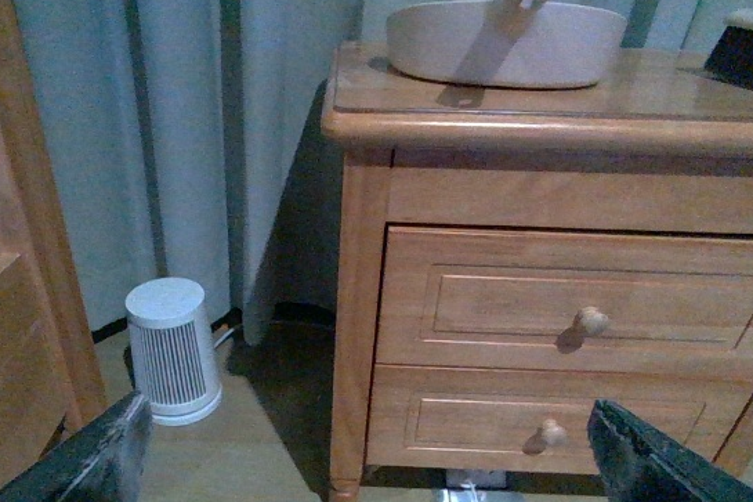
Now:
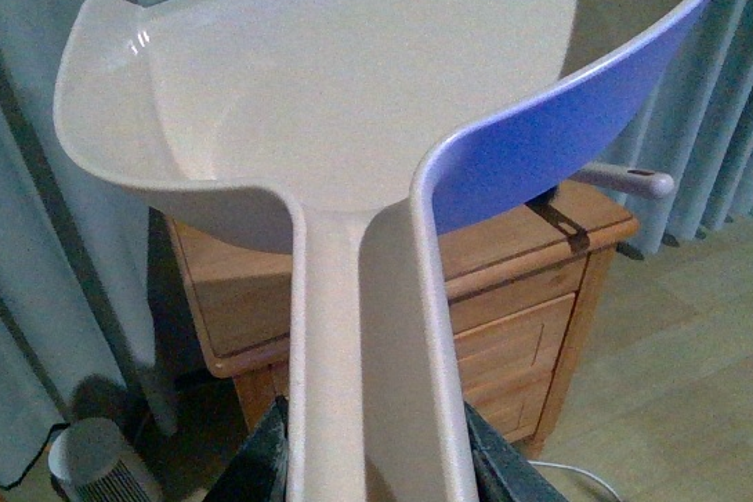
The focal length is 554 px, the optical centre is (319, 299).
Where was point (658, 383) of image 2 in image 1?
out of view
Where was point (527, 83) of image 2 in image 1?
out of view
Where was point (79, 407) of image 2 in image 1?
hidden
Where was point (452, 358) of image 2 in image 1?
moved
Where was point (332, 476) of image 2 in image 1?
out of view
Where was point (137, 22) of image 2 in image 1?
out of view
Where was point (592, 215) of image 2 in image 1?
out of view
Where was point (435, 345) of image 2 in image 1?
moved
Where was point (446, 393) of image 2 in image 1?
moved
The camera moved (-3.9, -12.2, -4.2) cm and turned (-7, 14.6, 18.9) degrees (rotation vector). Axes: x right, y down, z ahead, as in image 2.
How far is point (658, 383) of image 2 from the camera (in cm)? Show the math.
Same point in image 1: out of view, so can't triangulate
Estimated depth ≈ 101.9 cm
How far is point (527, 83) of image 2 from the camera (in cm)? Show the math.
Same point in image 1: out of view, so can't triangulate
Estimated depth ≈ 18.8 cm
